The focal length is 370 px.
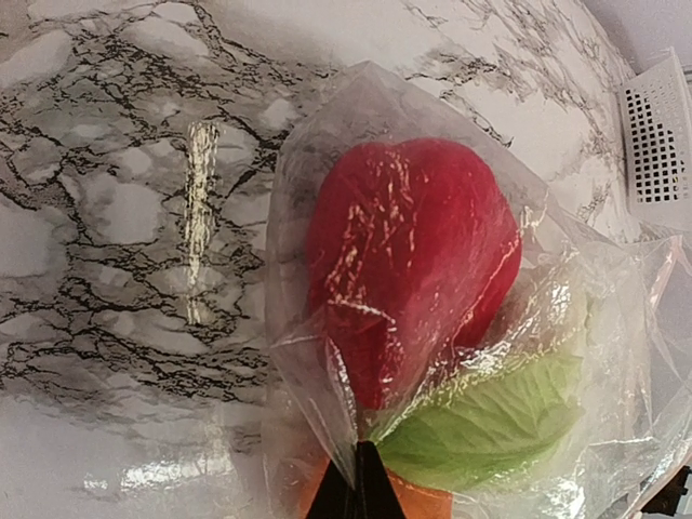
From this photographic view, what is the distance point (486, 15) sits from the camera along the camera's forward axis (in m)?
0.211

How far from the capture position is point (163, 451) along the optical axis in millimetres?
113

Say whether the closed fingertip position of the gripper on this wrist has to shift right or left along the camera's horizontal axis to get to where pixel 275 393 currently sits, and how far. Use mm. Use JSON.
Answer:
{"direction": "left", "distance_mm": 32}

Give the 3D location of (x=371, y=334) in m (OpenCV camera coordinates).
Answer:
(0.005, 0.018, 0.097)

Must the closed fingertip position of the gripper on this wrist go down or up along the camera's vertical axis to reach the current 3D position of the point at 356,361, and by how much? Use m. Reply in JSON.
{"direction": "up", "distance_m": 0.027}

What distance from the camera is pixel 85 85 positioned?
9.3 cm

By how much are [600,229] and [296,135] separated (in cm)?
33.6

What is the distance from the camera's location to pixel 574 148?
0.285 meters

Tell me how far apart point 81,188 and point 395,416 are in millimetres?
124

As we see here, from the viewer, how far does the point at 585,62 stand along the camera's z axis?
32.2 centimetres

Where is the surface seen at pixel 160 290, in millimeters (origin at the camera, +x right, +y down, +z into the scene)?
(-66, 8, 114)

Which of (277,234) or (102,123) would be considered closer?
(102,123)

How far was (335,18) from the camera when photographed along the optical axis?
0.146m

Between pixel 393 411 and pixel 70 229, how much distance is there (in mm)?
118

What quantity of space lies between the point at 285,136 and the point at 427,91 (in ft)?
0.292

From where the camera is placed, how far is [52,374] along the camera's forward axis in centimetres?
9.2

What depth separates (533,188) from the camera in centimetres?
24.1

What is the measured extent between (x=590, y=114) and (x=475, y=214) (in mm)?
341

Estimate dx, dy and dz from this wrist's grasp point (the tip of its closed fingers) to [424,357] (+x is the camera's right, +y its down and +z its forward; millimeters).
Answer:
(20, -27, 9)

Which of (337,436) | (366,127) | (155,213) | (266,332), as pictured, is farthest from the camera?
(366,127)

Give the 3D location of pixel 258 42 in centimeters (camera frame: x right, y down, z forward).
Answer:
(-3.9, -9.2, 12.7)

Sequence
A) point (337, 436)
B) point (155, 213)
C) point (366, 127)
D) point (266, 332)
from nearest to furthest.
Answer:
point (337, 436), point (155, 213), point (266, 332), point (366, 127)

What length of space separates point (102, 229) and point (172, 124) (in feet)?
0.145

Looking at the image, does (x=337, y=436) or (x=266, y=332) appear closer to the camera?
(x=337, y=436)

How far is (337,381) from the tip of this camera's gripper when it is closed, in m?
0.022

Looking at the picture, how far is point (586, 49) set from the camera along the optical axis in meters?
0.329

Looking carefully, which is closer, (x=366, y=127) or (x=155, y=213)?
(x=155, y=213)
